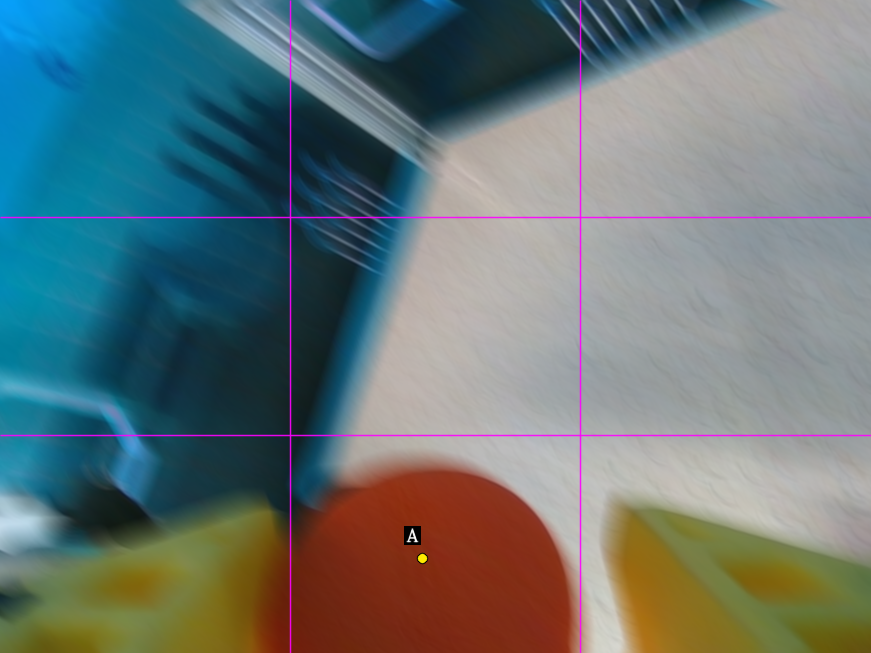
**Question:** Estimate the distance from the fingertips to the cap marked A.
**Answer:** Approximately 0.8 cm

